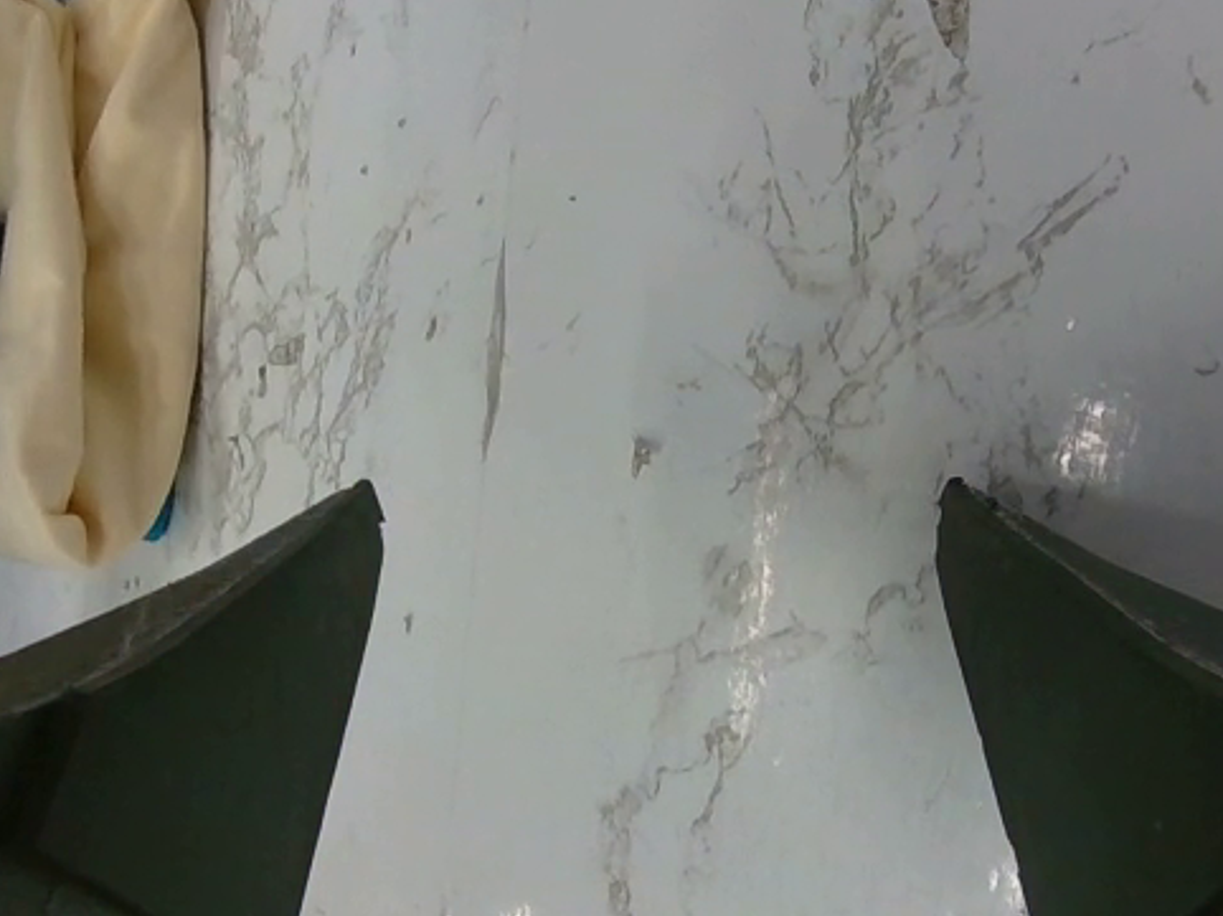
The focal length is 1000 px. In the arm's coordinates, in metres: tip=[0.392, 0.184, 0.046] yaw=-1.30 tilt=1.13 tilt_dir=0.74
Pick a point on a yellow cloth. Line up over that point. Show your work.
Yellow cloth: pixel (36, 384)
Spot straight below the gripper: (800, 503)
Error right in the image ≈ -0.285 m
Error up in the image ≈ 0.031 m
Image right, in the arm's axes = (cos(yaw), sin(yaw)) = (cos(-1.30), sin(-1.30)) = (0.267, -0.964)
Image up, in the arm's axes = (-sin(yaw), cos(yaw)) = (0.964, 0.267)
Move = error right × image right + error up × image up = -0.285 × (0.267, -0.964) + 0.031 × (0.964, 0.267) = (-0.046, 0.283) m
New position = tip + move = (0.392, 0.184) + (-0.046, 0.283) = (0.346, 0.467) m
Distance to move = √((-0.046)² + 0.283²) = 0.287 m
Already lined up (within 0.02 m)? 0.287 ≥ 0.02, so no
